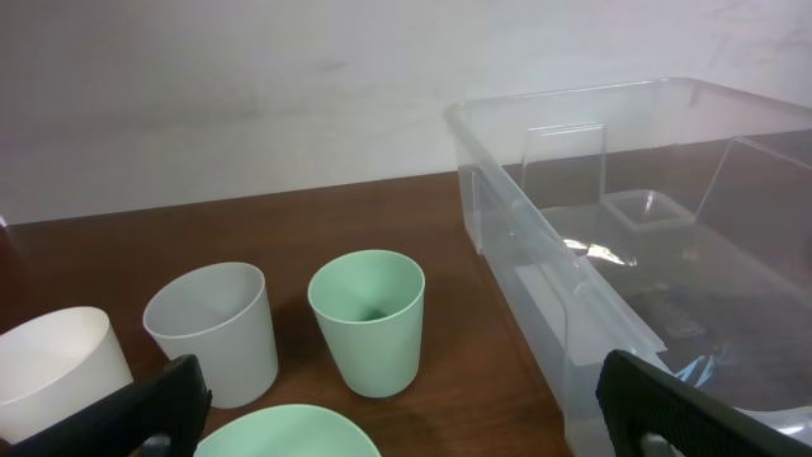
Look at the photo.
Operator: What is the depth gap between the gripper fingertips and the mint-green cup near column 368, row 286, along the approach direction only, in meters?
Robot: approx. 0.193 m
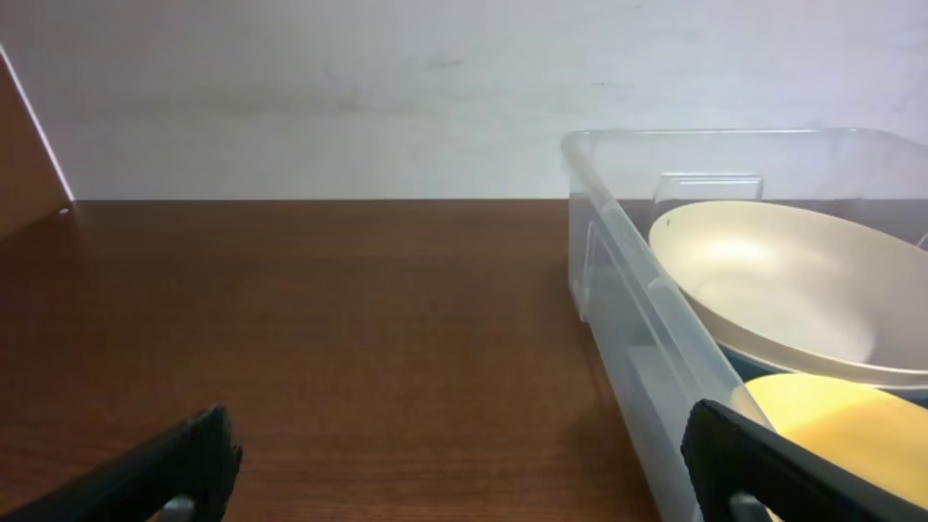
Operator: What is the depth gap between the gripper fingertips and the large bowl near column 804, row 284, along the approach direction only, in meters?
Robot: approx. 0.263 m
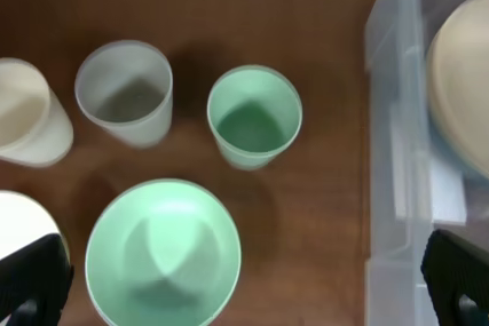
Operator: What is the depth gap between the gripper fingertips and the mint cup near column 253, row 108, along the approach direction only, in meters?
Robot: approx. 0.269 m
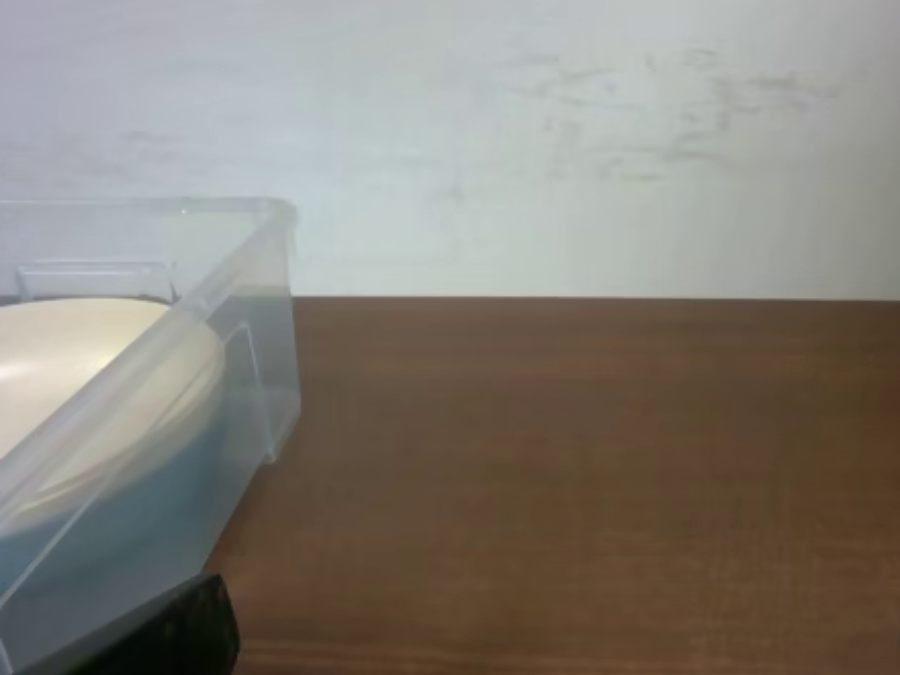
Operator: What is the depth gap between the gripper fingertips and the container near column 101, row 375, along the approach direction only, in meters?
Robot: approx. 0.131 m
